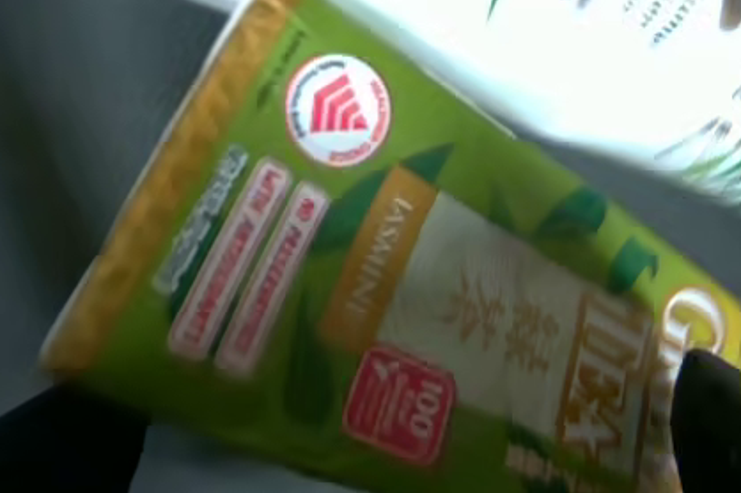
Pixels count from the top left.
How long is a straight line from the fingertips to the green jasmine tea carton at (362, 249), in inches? roughly 1.2 inches
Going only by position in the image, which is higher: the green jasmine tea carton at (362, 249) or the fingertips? the green jasmine tea carton at (362, 249)
